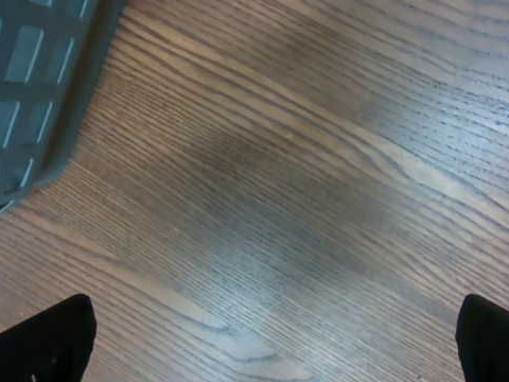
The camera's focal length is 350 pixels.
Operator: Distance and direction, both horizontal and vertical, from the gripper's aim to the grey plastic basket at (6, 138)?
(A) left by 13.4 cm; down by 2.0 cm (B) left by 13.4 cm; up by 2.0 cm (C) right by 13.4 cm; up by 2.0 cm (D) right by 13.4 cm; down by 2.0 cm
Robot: (B) left by 13.4 cm; up by 2.0 cm
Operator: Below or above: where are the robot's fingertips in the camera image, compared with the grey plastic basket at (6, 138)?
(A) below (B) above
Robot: (A) below
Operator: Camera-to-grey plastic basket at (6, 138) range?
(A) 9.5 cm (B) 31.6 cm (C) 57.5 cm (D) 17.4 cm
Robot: (D) 17.4 cm
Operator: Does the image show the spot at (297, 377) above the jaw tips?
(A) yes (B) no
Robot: (B) no
